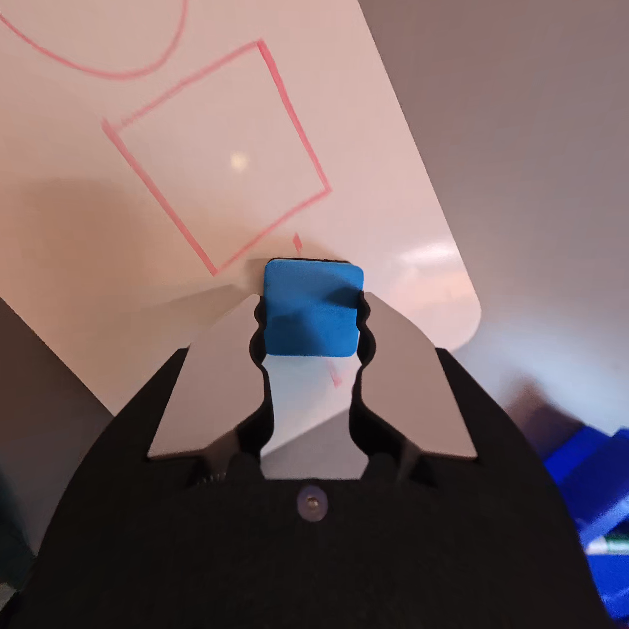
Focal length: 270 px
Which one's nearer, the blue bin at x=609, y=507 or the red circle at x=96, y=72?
The nearer one is the red circle.
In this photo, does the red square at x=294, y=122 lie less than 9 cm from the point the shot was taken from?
nope
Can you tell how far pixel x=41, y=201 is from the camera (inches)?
Its depth is about 5.3 in.
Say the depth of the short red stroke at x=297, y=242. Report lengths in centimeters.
15.0 cm, roughly.
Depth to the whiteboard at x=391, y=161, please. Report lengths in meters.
I'd estimate 0.144 m.
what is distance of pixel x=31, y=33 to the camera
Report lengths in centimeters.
11.8 cm from the camera.
